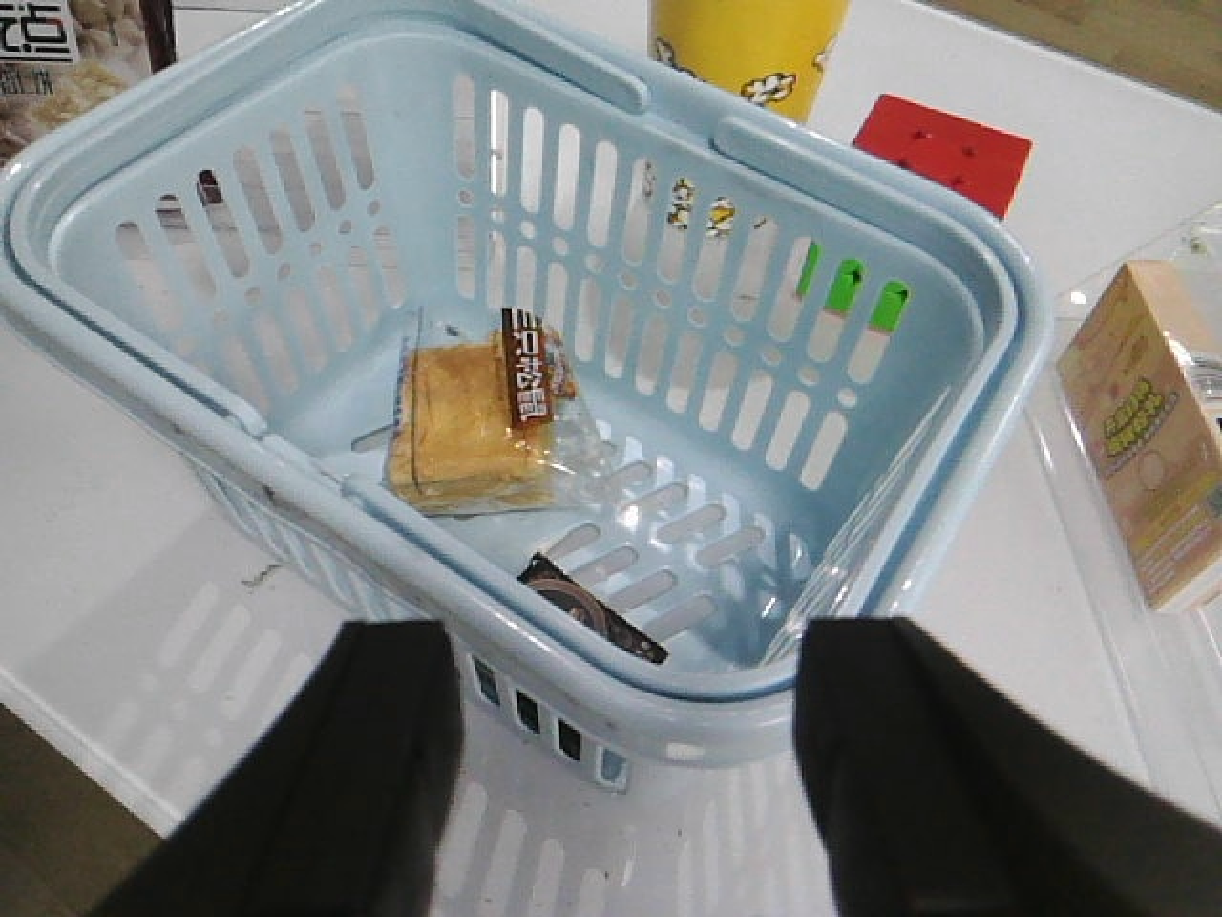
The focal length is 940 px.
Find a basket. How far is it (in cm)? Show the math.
Pixel: (804, 333)
Opposite edges: (327, 589), (671, 72)
Size in the image = √((671 - 327)² + (589 - 72)²) = 621 px
Real size ≈ 25.4 cm
Depth = focal length × real size / size in the image = 940 × 25.4 / 621 = 38.4 cm
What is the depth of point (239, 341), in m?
0.42
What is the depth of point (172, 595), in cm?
42.8
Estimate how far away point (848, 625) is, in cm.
11.1
